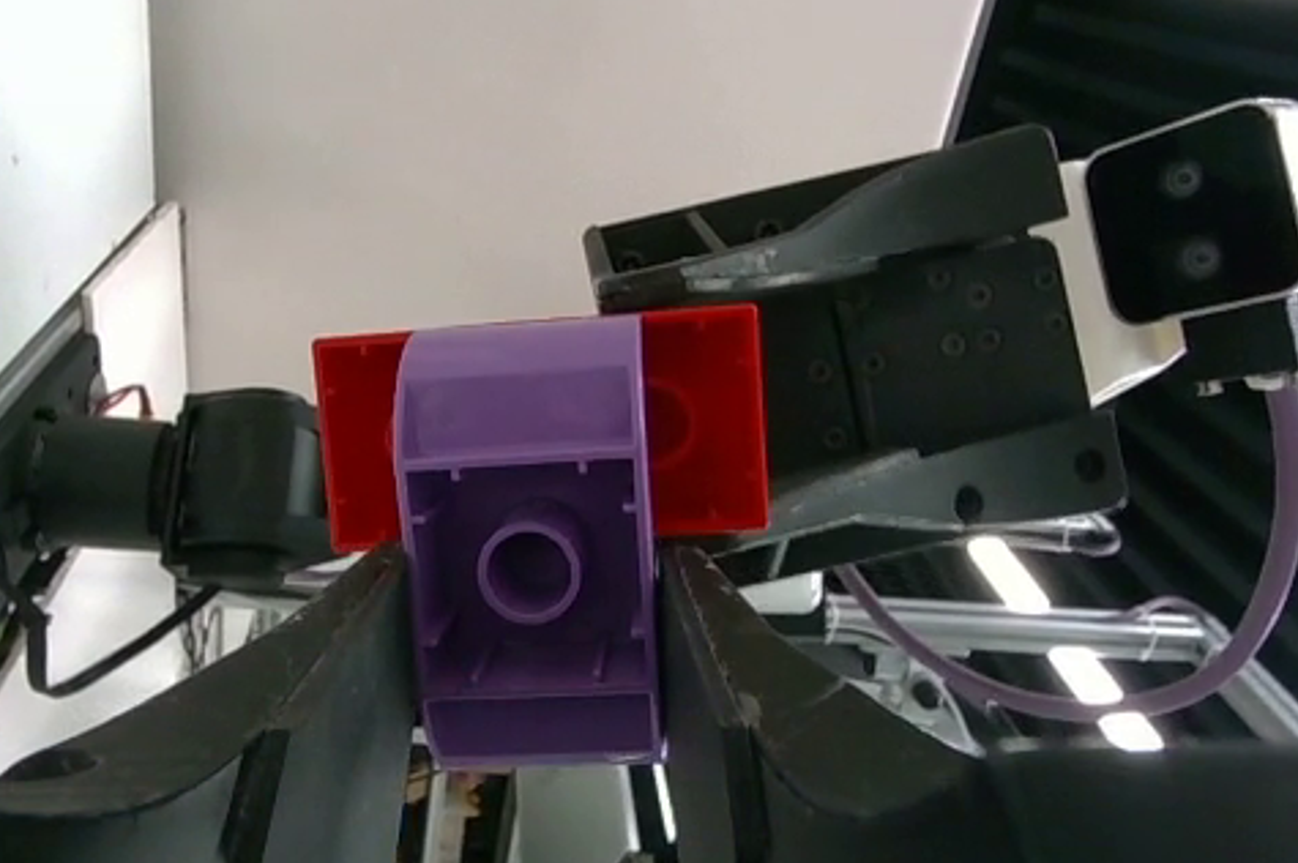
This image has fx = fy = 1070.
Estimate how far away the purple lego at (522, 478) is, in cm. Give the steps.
Actual size ≈ 6.0 cm
Endpoints: (514, 325), (537, 762)
Apparent size = √((537 − 514)² + (762 − 325)²) = 438 px
Depth = focal length × actual size ÷ apparent size = 1070 × 6.0 ÷ 438 = 14.7 cm
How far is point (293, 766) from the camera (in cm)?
8.2
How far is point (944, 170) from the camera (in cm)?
21.9
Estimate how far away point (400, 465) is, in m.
0.136
